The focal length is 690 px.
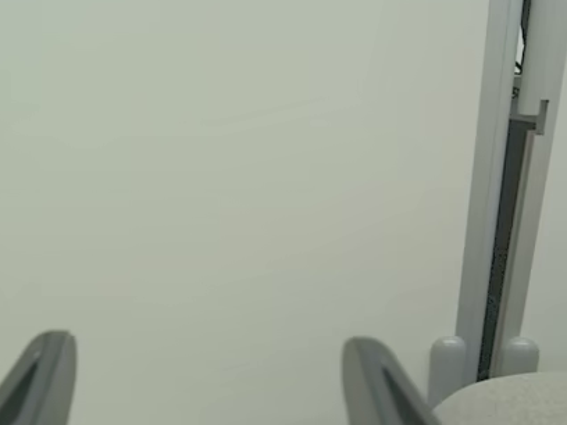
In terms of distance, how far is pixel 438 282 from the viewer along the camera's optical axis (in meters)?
0.767

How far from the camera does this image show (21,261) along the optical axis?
77.1 centimetres

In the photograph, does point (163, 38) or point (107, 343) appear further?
point (107, 343)

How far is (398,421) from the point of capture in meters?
0.085

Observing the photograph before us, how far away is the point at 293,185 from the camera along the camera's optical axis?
0.742 metres

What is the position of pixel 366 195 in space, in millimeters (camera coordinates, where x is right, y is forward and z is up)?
(85, 743, 16)

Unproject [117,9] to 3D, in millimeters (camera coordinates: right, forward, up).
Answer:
(-167, 699, 200)

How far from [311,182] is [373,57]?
13.6cm

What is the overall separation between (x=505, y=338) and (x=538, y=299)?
0.187ft

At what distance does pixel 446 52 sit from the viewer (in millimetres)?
705

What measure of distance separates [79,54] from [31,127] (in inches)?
3.74

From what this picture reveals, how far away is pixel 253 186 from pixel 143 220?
129 mm

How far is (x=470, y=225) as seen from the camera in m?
0.751

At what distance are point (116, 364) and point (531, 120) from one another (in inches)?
21.00

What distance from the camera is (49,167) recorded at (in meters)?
0.743

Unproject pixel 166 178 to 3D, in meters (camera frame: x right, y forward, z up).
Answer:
(-0.129, 0.742, 0.036)

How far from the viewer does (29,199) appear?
75.2 centimetres

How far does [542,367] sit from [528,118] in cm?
28.3

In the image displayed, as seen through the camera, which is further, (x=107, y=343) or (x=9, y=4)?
(x=107, y=343)

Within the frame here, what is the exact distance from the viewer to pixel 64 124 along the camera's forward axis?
0.730 meters
